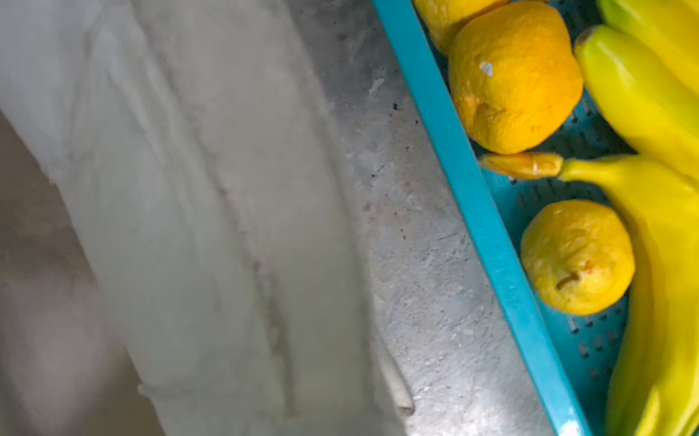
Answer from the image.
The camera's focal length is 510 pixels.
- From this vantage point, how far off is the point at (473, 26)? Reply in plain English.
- 9.9 in.
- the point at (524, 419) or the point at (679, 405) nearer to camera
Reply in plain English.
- I'd say the point at (679, 405).
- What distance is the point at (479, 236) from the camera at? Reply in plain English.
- The point at (479, 236) sits about 8.4 in away.
